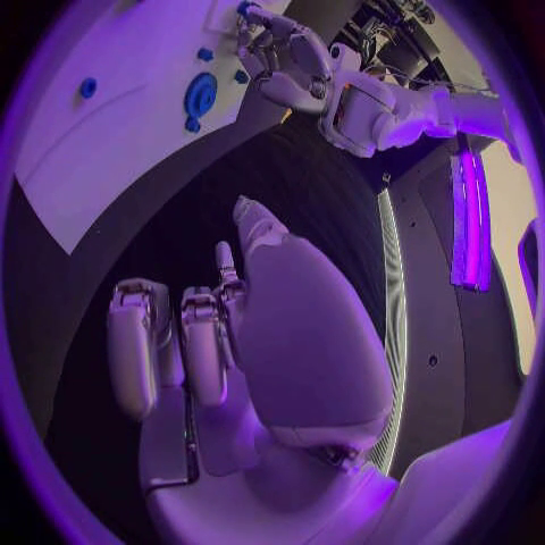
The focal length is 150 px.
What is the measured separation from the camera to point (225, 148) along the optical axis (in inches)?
14.70

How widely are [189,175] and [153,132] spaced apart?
0.17 meters

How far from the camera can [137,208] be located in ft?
0.67

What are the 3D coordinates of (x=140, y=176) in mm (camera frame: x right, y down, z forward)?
(-198, -119, 169)

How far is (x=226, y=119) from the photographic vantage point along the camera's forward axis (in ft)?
0.89

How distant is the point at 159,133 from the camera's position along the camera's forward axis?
0.15m

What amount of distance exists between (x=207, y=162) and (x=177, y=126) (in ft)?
0.58

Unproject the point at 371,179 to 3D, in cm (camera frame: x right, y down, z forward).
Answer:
(164.9, -118.5, 195.0)

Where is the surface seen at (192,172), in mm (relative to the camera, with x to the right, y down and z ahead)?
(-181, -192, 309)

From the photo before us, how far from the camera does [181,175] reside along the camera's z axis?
27.7cm

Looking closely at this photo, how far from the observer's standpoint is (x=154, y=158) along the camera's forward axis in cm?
17.2

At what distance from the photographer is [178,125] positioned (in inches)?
6.78

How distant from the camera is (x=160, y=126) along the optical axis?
5.64 inches

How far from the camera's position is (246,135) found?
432 millimetres

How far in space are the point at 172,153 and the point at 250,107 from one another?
25.1 cm
